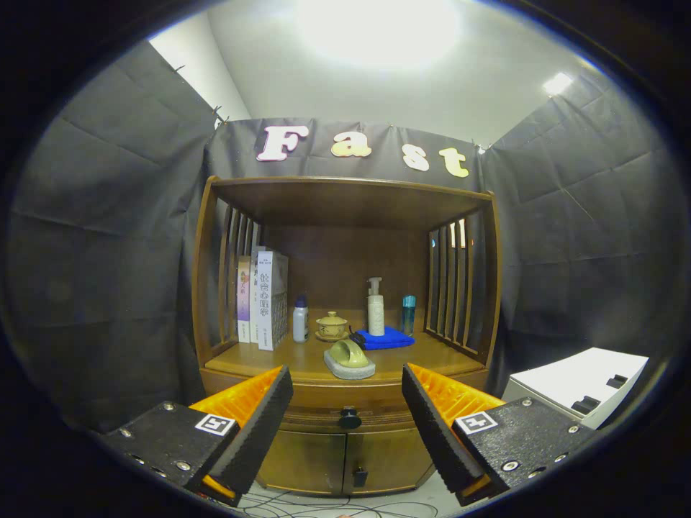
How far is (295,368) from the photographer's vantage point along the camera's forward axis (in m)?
0.38

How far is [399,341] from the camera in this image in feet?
1.73

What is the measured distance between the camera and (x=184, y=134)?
2.882 feet

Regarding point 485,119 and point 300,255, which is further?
point 485,119

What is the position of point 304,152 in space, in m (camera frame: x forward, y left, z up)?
(1.225, 0.238, 0.714)

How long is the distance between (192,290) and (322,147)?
1.24m

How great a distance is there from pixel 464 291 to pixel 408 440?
0.38 metres

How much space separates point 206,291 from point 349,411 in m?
0.33

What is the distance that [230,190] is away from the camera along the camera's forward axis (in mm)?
393

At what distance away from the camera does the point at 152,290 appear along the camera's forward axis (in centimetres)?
69.2

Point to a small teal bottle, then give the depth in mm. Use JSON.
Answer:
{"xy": [409, 313], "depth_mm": 599}

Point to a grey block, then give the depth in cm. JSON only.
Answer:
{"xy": [350, 370], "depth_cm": 34.2}

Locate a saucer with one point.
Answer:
(332,337)

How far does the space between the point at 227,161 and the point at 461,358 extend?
144.5 centimetres

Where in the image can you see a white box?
(573,380)

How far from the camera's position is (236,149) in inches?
44.75

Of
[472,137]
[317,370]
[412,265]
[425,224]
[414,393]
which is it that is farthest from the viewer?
[472,137]

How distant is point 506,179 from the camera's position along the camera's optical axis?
1083mm

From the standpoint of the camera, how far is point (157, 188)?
76.7 cm

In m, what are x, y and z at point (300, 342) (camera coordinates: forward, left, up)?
(0.536, 0.110, -0.232)

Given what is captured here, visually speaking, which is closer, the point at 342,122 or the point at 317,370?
the point at 317,370

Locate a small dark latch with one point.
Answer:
[359,475]

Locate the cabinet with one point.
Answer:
(310, 460)
